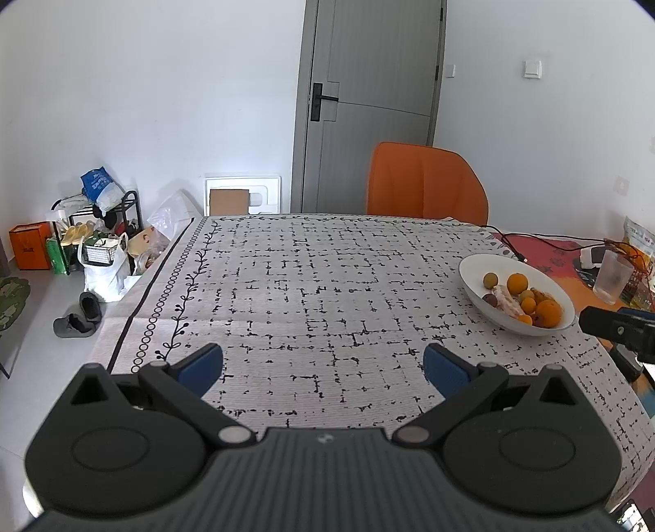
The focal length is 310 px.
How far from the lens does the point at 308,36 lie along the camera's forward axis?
1342 millimetres

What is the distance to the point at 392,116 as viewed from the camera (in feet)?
5.471

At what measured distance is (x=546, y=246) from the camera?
0.684 metres

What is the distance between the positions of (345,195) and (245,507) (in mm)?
1922

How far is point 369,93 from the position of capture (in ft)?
5.178

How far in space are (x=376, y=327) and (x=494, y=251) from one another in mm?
395

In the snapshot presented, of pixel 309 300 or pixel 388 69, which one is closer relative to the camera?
pixel 309 300

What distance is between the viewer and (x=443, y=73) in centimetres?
151.7

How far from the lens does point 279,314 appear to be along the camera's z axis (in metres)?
0.359

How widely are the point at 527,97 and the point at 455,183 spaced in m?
0.600

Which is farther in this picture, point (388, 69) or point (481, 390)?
point (388, 69)

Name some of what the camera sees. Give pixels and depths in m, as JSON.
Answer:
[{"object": "grey door", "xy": [368, 107], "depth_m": 1.621}, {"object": "white bowl", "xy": [472, 271], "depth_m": 0.444}, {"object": "table", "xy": [311, 286], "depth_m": 0.406}]

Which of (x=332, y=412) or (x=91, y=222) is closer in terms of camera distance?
(x=332, y=412)

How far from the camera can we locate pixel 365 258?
49.2 centimetres

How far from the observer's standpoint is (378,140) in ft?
5.704

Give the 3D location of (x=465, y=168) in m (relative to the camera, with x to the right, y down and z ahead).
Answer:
(0.493, -0.369, 0.950)

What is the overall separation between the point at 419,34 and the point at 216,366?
209.0 cm

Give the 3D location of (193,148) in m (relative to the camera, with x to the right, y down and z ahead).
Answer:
(-0.786, -0.740, 1.581)
